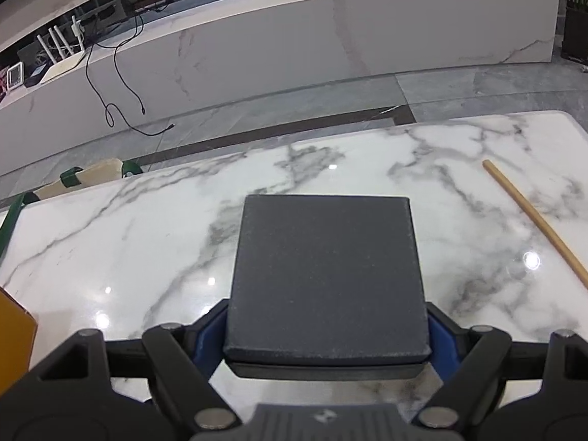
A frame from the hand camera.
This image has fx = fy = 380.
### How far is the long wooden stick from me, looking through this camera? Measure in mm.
219 millimeters

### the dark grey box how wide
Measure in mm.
63 millimeters

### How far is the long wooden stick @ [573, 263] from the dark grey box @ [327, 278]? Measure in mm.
192 millimeters

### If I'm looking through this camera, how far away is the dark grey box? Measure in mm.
125 millimeters

